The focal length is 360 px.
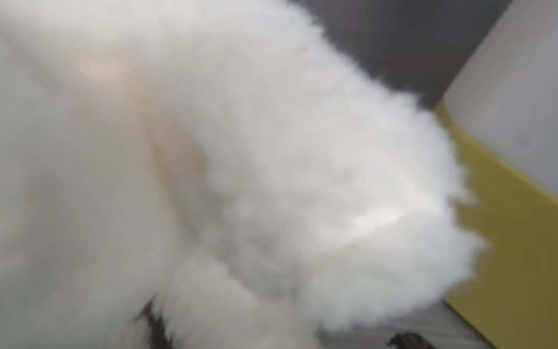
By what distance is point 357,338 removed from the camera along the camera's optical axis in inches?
6.13

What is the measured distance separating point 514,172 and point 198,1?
4.50 inches

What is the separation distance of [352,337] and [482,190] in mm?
72

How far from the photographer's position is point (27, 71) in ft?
0.181

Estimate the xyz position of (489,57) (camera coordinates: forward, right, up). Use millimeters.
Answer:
(121, 63, 34)

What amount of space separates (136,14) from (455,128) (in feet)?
0.370

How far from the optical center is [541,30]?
4.16 inches

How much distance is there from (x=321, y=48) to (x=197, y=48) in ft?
0.078

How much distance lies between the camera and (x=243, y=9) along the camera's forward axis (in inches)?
2.79

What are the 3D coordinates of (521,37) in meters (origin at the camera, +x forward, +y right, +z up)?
(0.110, 0.065, 0.036)

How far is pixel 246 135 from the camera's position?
61mm

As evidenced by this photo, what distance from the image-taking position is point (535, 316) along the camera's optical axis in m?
0.154

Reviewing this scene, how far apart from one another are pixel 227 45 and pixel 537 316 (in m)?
0.153

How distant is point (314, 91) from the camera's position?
63 mm

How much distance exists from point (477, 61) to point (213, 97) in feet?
0.324

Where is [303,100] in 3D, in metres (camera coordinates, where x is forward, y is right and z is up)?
(0.063, 0.004, 0.012)

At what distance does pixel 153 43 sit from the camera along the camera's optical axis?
2.60 inches

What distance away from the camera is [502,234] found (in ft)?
0.476
